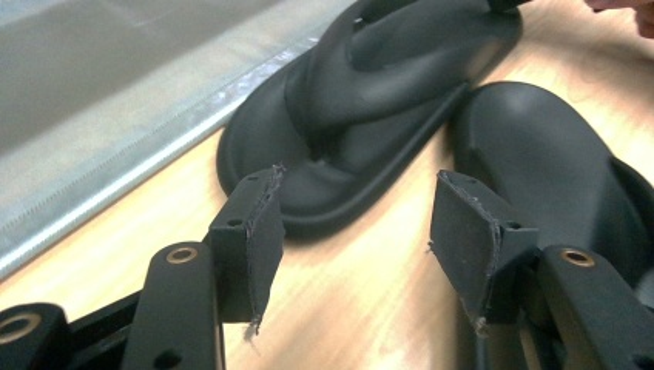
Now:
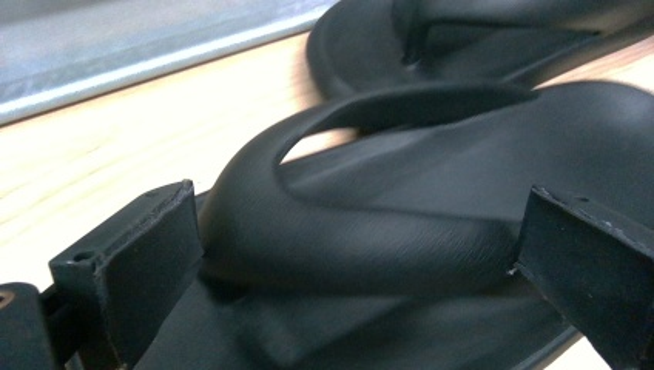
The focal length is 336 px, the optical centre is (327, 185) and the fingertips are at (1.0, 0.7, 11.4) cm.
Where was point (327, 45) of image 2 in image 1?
[234, 157]
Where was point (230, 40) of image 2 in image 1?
[155, 159]
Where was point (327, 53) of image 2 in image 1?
[234, 164]
